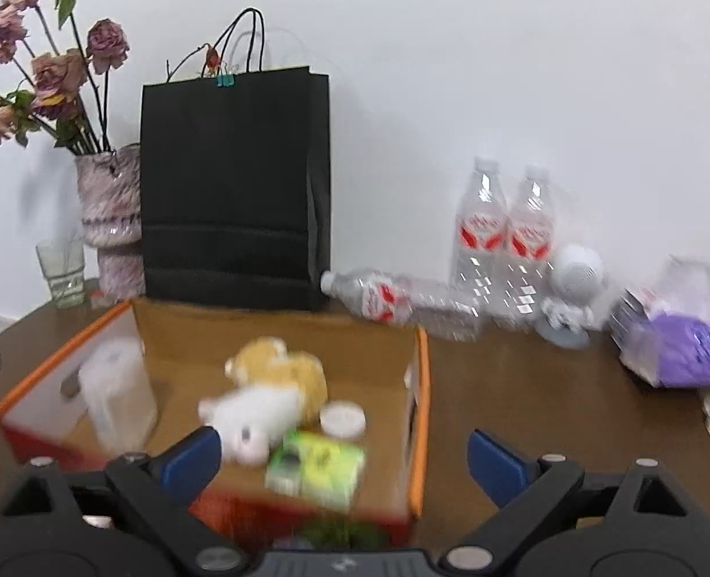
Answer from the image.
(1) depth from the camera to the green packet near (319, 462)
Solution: 11.8 inches
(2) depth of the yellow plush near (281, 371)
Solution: 13.9 inches
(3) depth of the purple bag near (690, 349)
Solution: 15.4 inches
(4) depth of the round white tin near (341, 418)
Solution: 14.6 inches
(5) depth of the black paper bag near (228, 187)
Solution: 20.5 inches
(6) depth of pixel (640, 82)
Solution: 17.9 inches
